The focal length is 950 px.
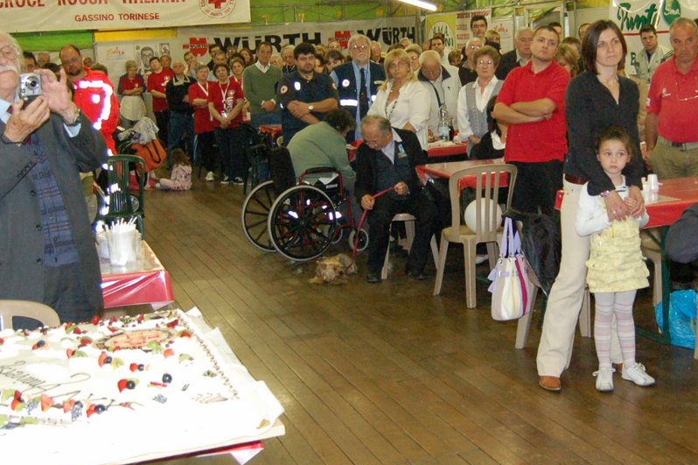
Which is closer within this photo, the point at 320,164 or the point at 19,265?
the point at 19,265

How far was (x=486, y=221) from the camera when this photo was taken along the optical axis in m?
6.05

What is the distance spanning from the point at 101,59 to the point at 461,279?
51.8 ft

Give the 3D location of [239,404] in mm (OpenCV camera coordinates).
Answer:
(-249, 395, 2301)

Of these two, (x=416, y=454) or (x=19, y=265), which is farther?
(x=416, y=454)

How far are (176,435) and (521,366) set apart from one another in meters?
3.02

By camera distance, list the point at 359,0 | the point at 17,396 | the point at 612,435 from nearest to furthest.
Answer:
the point at 17,396 → the point at 612,435 → the point at 359,0

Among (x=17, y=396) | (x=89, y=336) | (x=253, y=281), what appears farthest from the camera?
(x=253, y=281)

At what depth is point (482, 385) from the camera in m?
4.72

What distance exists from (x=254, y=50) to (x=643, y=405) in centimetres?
1919

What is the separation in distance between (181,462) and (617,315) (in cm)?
206

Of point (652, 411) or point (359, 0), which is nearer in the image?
point (652, 411)

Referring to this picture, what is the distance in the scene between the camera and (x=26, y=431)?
2232 millimetres

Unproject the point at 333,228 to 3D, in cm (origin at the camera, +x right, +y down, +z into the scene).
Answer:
(-11, -4, 783)

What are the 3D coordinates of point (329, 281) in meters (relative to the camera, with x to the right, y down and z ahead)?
(-0.13, 0.35, 7.12)

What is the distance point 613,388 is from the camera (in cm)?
448

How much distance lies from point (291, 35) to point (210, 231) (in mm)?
13941

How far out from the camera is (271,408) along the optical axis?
2.31m

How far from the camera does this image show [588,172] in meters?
4.20

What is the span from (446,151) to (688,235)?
4480mm

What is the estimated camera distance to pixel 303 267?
7722 millimetres

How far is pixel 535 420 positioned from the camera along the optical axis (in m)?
4.20

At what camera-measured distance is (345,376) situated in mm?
5059
